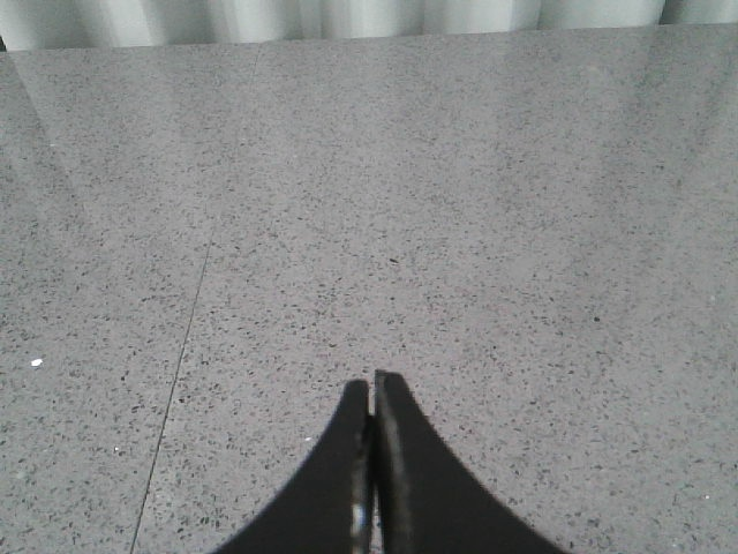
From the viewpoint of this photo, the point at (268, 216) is 15.9 in away.
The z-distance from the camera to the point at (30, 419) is 11.4 in.
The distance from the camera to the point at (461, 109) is 20.1 in.
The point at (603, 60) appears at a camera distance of 22.6 in.
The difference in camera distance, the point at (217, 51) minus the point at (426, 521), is 21.4 in.
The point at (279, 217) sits 15.9 in from the camera.
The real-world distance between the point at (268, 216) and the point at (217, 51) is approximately 11.7 in.
